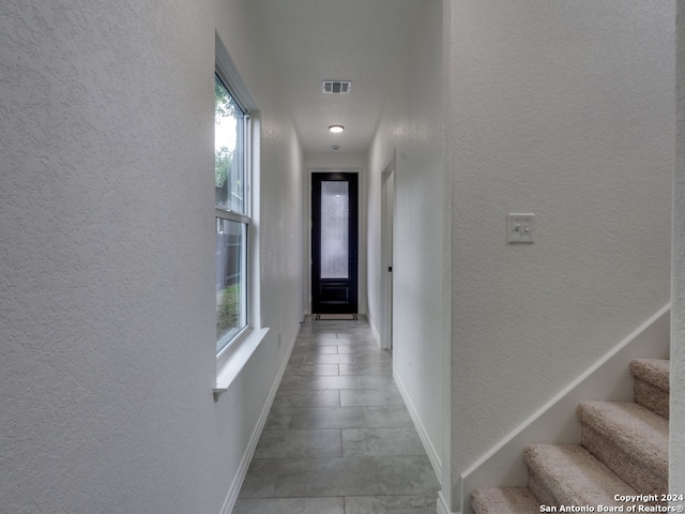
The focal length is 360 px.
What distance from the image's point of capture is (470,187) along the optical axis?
149 cm

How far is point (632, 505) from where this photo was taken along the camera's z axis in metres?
1.16

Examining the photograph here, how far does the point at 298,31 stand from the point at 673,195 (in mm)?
2470

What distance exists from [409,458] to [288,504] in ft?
2.30

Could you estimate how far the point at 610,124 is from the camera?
1521 mm

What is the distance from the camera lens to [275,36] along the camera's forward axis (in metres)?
2.52

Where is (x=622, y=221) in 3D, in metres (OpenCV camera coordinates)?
(1.17, -0.15, 1.52)

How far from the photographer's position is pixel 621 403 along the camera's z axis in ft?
4.96

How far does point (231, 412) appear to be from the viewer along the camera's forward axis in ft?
5.34

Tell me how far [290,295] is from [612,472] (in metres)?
3.09

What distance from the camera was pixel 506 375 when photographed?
1.52m

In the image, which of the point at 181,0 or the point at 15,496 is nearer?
the point at 15,496

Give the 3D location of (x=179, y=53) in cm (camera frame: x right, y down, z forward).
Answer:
(-49, -61, 108)

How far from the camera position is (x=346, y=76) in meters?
3.11

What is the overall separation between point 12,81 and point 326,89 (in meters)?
3.17

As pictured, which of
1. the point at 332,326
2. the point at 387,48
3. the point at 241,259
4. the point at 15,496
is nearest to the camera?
the point at 15,496

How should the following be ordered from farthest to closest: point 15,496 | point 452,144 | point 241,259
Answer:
point 241,259, point 452,144, point 15,496

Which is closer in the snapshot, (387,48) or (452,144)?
(452,144)

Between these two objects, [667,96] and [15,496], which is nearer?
[15,496]

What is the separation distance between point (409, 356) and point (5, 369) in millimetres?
2338

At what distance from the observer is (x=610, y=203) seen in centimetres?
152

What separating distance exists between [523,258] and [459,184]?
0.41m

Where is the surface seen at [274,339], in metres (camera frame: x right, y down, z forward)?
(-0.53, 0.65, 2.85)
